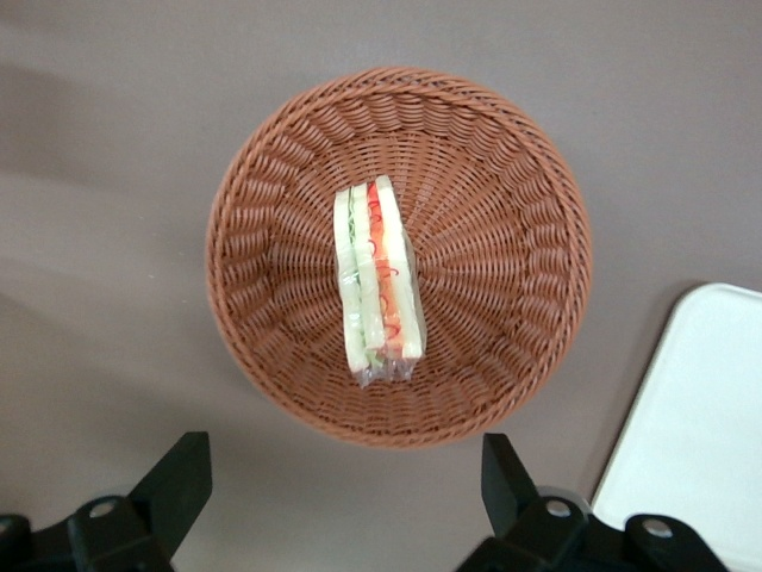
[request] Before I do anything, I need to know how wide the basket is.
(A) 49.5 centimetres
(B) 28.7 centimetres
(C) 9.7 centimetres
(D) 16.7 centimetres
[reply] B
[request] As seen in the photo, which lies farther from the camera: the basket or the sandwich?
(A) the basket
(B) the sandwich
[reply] A
